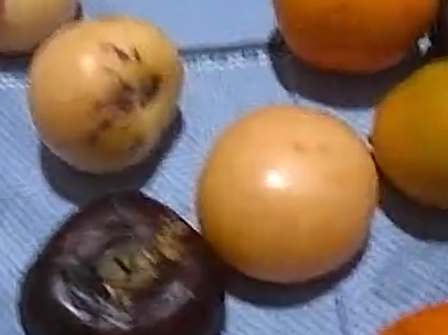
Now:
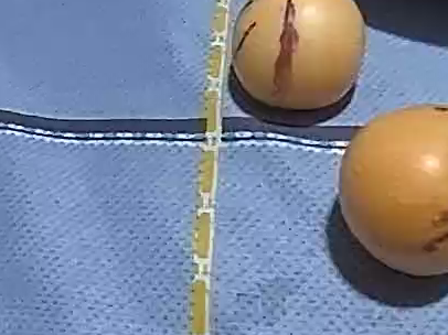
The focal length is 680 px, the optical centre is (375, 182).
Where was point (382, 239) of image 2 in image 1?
[59, 140]
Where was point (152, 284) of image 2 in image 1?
out of view
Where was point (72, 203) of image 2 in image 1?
out of view
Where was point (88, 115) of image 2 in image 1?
out of view
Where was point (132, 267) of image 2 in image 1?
out of view
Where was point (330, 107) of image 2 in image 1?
hidden
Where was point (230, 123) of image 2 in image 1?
out of view
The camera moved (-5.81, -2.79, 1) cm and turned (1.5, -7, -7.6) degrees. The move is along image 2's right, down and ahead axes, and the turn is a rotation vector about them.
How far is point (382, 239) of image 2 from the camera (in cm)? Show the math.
Same point in image 1: (59, 140)
Lens distortion: too large to triangulate
Depth ≈ 15.1 cm
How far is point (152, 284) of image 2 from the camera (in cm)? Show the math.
Same point in image 1: out of view, so can't triangulate
Depth ≈ 16.5 cm
